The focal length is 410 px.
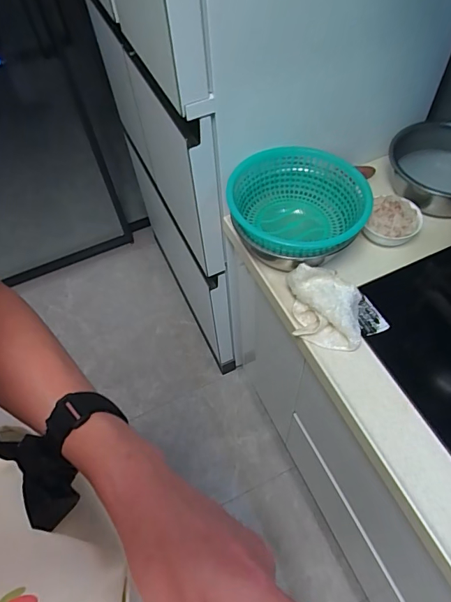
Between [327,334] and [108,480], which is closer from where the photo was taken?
[108,480]

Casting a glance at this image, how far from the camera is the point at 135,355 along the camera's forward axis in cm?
168.4

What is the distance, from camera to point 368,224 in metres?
0.823

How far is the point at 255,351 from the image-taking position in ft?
5.025

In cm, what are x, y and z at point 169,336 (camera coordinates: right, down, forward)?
(-23.0, 14.9, 170.1)

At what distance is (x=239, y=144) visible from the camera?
1.197 meters

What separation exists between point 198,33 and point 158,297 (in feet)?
3.648

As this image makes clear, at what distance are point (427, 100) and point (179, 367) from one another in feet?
3.855

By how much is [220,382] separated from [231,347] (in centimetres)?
19.8

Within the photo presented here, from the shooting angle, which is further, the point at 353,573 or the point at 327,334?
the point at 353,573

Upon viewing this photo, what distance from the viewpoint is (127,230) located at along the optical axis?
79.83 inches

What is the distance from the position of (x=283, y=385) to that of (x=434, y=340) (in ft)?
2.401

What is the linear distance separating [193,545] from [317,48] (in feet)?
2.689

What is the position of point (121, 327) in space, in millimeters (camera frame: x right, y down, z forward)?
(-449, 113, 1764)

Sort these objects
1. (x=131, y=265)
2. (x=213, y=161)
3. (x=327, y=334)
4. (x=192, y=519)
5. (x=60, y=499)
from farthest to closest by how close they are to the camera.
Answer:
(x=131, y=265) → (x=213, y=161) → (x=327, y=334) → (x=60, y=499) → (x=192, y=519)

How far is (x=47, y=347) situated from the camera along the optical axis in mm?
338

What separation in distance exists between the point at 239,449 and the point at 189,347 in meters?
0.435

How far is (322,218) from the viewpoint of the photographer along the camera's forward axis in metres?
0.828

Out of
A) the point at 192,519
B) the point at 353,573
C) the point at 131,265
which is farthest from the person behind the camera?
the point at 131,265

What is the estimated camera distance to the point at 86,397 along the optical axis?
0.309 metres

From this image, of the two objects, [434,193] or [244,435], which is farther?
[244,435]

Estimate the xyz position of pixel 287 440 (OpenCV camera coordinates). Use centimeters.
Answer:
(21.6, 48.1, 141.6)

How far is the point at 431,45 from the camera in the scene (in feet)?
2.460
